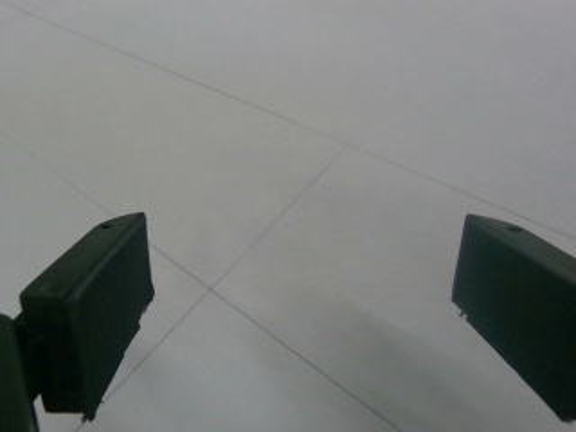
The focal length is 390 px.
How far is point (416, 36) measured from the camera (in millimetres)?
239

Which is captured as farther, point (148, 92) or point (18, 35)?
point (18, 35)

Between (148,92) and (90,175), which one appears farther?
(148,92)

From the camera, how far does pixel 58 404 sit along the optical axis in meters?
0.065

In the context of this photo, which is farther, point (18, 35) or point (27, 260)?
point (18, 35)

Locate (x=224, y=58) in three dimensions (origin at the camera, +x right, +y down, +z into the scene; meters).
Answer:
(-0.039, -0.097, 0.238)

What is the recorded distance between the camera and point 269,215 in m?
0.160

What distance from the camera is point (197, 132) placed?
0.643 ft

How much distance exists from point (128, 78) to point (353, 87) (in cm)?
13.5

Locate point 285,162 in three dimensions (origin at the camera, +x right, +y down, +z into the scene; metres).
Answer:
(-0.001, -0.024, 0.178)

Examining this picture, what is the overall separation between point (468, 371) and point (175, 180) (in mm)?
135

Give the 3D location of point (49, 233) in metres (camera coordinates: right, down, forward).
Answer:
(-0.102, 0.007, 0.161)

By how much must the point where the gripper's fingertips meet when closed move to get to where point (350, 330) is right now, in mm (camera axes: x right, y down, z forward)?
(18, 31, 16)

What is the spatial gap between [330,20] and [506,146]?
0.144m

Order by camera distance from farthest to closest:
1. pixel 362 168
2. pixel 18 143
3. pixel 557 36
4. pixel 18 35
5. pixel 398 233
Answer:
pixel 18 35
pixel 557 36
pixel 18 143
pixel 362 168
pixel 398 233

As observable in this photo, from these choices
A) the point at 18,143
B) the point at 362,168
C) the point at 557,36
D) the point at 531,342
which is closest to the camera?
the point at 531,342

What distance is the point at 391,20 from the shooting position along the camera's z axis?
25.3 centimetres

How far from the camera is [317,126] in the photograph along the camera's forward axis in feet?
0.632

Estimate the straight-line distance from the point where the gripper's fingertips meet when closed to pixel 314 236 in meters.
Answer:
0.040

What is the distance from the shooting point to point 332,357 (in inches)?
4.86

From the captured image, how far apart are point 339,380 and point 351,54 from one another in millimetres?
183

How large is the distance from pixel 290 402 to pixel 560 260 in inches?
3.13

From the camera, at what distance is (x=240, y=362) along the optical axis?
0.123 m

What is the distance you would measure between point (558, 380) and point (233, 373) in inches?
3.32

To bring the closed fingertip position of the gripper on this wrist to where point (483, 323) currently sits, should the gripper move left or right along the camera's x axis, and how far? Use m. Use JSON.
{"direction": "right", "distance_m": 0.041}

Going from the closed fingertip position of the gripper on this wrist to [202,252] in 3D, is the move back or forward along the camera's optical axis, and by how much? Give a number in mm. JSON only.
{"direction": "forward", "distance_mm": 38}

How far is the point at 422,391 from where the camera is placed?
0.380 ft
